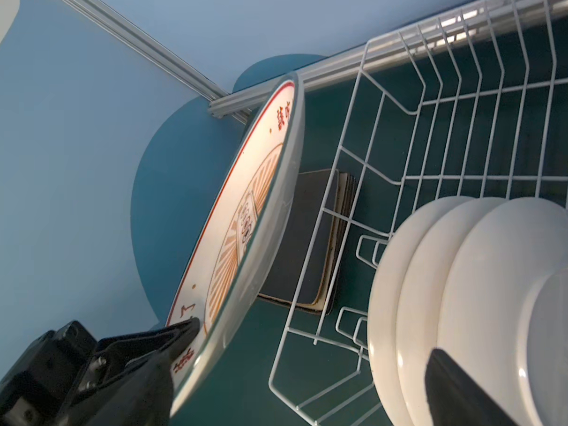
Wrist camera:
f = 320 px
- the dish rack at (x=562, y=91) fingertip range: 17 inches.
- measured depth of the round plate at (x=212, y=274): 10 inches.
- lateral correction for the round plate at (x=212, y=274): Left.
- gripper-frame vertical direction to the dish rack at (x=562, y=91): Up.
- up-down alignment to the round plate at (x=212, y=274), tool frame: Down: 3 inches.
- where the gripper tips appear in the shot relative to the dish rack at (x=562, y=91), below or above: Below.
